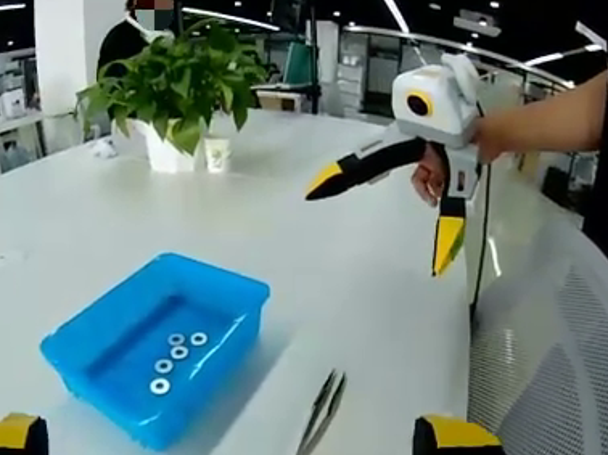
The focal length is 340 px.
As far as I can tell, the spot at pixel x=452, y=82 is 270 mm from the camera.
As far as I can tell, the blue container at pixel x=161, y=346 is 271 mm from the camera.
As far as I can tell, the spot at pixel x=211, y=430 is 209 mm from the camera.
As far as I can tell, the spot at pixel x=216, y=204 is 569 mm from the camera.
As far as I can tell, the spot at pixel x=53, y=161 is 799 mm from the camera.
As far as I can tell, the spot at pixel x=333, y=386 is 263 mm from the camera.
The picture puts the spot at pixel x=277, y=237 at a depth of 485 mm.
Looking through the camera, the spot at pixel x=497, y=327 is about 342 mm away.
